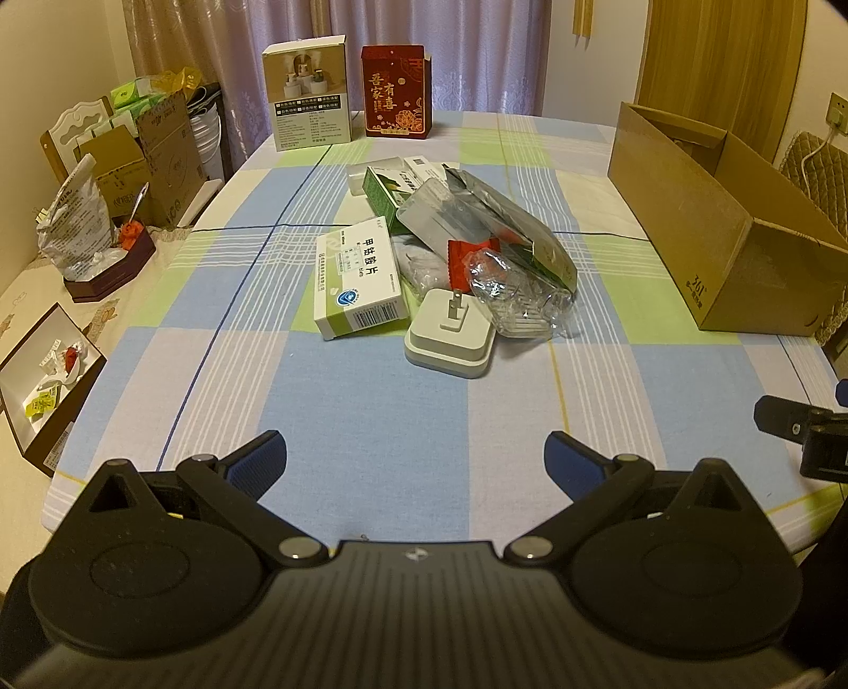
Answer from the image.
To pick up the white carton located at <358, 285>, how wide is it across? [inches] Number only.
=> 3
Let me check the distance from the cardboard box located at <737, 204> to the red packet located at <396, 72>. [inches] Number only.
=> 20
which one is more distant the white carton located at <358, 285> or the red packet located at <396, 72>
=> red packet
